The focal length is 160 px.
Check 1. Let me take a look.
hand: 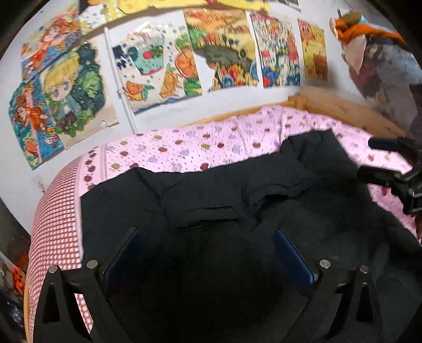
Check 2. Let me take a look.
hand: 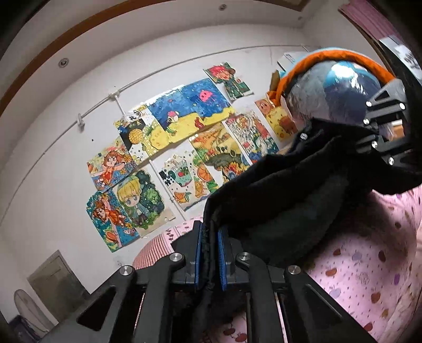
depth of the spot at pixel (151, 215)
~0.889 m.

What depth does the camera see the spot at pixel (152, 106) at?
~0.926 m.

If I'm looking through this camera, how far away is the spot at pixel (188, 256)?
~0.079 m.

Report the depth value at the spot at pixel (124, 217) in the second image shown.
~0.855 m.

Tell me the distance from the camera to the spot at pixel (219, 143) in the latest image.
~0.997 m.

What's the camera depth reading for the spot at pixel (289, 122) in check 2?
~1.125 m.

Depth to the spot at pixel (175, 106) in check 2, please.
~0.954 m.

